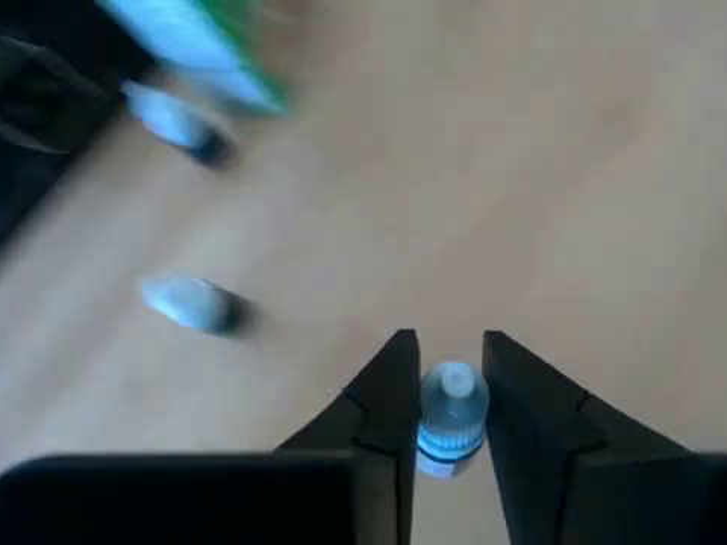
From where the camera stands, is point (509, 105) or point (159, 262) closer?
point (509, 105)

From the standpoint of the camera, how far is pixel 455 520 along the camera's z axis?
6.43 inches

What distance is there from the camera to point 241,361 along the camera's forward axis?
0.696 feet

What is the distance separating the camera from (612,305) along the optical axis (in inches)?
6.52

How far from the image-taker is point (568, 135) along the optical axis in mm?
191

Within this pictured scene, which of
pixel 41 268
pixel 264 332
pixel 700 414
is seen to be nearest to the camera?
pixel 700 414

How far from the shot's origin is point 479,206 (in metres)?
0.195

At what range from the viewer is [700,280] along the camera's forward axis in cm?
15.8

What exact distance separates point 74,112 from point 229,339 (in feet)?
0.524

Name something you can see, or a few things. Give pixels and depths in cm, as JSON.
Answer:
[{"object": "tiny bottle", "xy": [452, 412], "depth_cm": 8.8}, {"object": "blue collar", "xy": [449, 448], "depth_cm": 9.1}]

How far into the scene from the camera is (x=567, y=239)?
0.178 m

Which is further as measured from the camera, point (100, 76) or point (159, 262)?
point (100, 76)

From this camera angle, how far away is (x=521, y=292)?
17.9cm

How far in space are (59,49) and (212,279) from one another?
0.147 metres

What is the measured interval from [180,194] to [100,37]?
0.344 feet

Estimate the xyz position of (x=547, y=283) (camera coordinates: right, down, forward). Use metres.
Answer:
(0.068, 0.004, 0.176)

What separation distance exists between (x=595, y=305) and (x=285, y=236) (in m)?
0.132

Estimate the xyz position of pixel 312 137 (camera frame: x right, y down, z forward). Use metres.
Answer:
(-0.024, -0.064, 0.237)
